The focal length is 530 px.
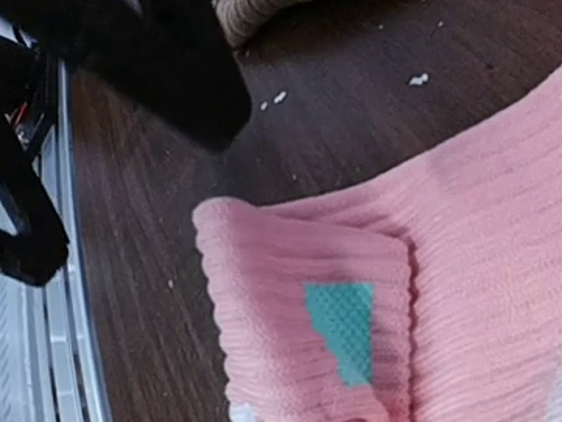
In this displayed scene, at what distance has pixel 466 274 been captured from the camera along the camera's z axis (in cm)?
8.9

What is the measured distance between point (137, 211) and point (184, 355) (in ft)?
0.239

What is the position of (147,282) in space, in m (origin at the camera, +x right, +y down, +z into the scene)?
(-0.048, 0.026, 0.183)

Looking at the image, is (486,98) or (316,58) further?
(316,58)

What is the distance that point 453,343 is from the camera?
0.086 meters

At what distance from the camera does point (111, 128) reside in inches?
10.14

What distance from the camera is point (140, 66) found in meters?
0.071

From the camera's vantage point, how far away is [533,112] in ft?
0.288

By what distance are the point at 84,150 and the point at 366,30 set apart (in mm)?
199

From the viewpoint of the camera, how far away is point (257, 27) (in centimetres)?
16.6

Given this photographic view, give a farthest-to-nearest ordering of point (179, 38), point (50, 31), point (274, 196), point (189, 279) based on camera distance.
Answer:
1. point (189, 279)
2. point (274, 196)
3. point (179, 38)
4. point (50, 31)

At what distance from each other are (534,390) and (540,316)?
0.039 feet

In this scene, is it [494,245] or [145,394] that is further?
[145,394]

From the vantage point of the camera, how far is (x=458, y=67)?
0.109 m

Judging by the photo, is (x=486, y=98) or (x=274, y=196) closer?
(x=486, y=98)

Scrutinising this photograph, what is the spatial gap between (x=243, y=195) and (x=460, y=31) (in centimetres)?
7.6

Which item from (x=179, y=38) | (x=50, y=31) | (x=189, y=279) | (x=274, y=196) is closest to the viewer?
(x=50, y=31)

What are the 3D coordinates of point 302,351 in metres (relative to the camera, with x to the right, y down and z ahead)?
(0.004, 0.024, 0.087)

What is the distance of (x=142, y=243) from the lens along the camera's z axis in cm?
19.4

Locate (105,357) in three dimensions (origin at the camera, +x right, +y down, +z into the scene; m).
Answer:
(-0.069, 0.057, 0.193)

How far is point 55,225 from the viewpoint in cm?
13.6

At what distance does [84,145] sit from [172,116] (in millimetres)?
229
